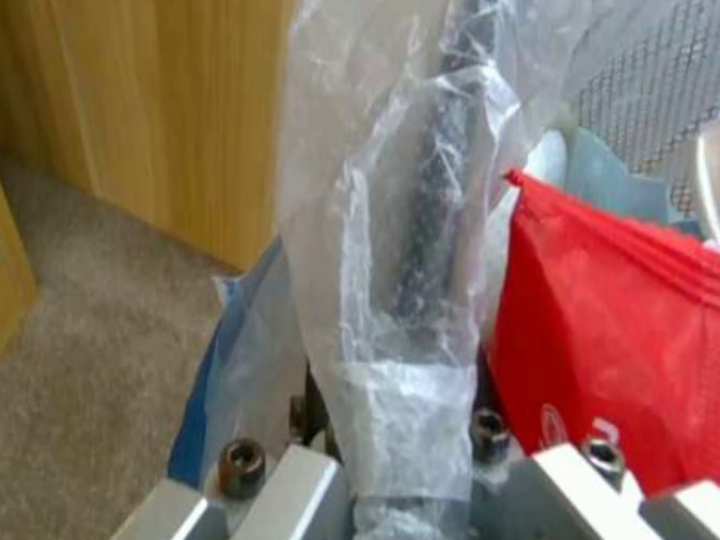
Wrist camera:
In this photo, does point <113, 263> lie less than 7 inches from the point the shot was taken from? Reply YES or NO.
NO
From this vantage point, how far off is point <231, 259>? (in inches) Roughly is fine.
18 inches
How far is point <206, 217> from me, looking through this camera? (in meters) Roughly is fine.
0.43 meters
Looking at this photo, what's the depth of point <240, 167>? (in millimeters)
397 millimeters
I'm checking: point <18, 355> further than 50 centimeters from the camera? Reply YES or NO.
NO
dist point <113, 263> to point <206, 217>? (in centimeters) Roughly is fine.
9 centimeters
